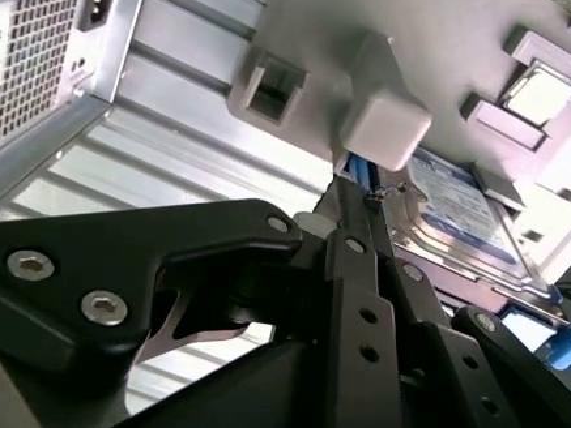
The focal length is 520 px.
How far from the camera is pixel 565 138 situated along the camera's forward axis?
34.2 cm

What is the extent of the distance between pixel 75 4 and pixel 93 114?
77 millimetres

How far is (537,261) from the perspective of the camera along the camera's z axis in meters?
0.400

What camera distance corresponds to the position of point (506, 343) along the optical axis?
11.0 centimetres

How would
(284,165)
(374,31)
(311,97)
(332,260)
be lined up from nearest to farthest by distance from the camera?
(332,260)
(374,31)
(311,97)
(284,165)

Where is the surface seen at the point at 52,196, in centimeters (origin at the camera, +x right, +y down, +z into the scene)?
(-17.7, -1.3, 40.3)

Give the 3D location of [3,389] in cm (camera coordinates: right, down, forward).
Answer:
(-4.0, 2.5, 7.3)

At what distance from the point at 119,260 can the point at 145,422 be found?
29 mm

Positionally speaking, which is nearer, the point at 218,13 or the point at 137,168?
the point at 218,13

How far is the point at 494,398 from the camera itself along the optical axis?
0.270 feet

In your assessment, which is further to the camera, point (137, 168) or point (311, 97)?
point (137, 168)

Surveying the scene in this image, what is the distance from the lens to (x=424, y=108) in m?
0.205

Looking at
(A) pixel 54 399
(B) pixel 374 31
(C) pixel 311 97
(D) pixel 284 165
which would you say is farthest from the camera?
(D) pixel 284 165

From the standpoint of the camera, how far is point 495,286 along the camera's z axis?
22.9cm

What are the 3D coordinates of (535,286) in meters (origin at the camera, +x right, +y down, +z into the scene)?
(0.123, 0.036, 0.246)

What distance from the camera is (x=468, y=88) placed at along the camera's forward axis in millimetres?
332

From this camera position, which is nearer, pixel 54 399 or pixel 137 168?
pixel 54 399

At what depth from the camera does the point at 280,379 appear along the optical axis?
0.079m

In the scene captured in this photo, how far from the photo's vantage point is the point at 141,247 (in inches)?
3.52

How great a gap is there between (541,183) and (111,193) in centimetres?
31.8

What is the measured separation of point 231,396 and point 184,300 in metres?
0.033

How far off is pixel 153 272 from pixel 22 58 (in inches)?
7.75

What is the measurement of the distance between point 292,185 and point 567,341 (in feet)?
0.698
